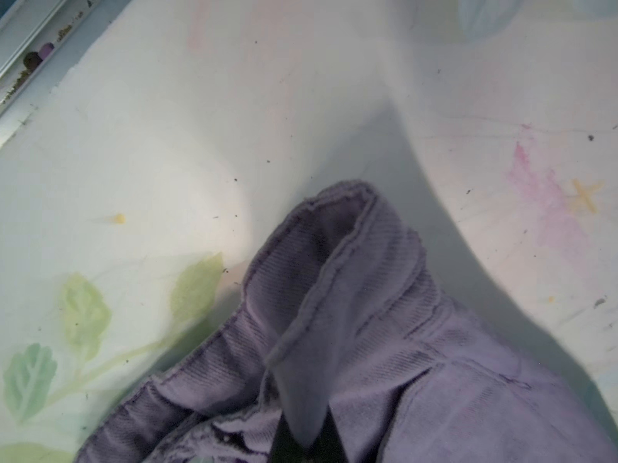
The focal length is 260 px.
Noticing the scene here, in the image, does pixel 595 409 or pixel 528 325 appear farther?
pixel 595 409

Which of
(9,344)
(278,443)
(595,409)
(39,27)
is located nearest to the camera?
(278,443)

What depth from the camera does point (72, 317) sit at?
119mm

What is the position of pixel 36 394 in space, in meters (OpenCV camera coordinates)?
(-0.141, 0.078, 0.126)

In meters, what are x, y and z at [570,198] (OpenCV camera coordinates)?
(0.135, -0.016, 0.137)

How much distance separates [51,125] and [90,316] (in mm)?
79

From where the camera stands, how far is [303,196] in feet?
0.39

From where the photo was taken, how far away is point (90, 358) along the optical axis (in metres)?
0.12

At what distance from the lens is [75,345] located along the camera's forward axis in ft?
0.40

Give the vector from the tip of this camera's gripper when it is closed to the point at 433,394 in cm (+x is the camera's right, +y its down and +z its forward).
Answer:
(7.1, 2.7, 4.8)

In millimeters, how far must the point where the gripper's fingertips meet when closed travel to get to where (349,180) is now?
86

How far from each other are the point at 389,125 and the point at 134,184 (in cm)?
11.2

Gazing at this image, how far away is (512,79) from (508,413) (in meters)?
0.18

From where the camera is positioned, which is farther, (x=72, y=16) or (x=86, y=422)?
(x=86, y=422)

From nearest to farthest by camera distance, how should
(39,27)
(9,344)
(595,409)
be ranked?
1. (39,27)
2. (9,344)
3. (595,409)

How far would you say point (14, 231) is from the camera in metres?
0.11

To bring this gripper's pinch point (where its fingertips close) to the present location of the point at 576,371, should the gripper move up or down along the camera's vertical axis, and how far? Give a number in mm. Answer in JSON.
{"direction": "down", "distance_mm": 29}

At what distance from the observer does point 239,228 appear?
0.12 m

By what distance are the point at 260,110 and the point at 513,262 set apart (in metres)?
0.15

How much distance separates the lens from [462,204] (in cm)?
13.0

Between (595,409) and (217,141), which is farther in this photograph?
(595,409)

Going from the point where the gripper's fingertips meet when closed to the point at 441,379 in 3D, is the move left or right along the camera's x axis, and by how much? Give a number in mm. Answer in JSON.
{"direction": "right", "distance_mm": 75}

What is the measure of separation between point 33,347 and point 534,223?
259mm

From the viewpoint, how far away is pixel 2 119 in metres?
0.10

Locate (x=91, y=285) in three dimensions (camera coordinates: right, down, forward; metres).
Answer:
(-0.101, 0.023, 0.117)

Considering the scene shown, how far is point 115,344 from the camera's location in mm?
125

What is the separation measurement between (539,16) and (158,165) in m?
0.17
